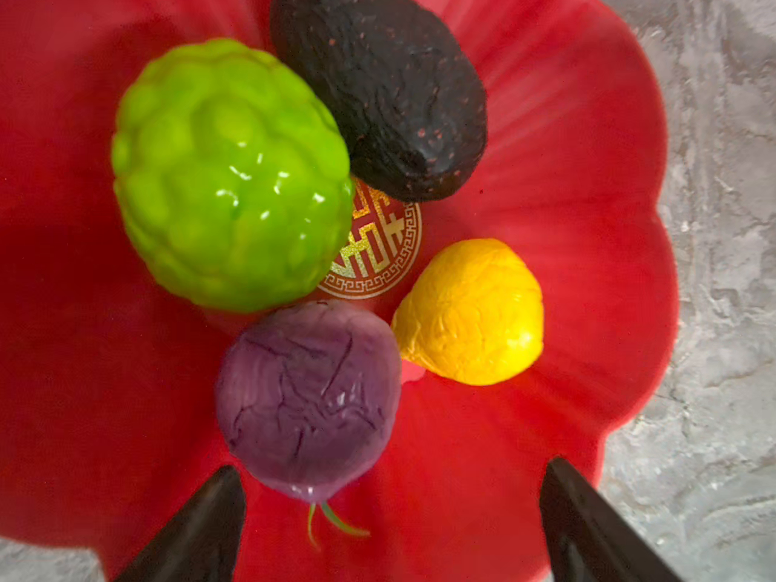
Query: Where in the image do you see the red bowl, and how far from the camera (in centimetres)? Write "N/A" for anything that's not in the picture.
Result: (x=11, y=128), 10.9 cm
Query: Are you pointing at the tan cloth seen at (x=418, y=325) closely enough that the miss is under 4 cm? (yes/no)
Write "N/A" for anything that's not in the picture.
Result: N/A
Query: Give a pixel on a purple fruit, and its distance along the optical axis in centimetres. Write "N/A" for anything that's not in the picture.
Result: (x=310, y=398), 11.2 cm
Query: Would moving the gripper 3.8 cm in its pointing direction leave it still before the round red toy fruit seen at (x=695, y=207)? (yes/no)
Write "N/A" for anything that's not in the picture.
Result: N/A
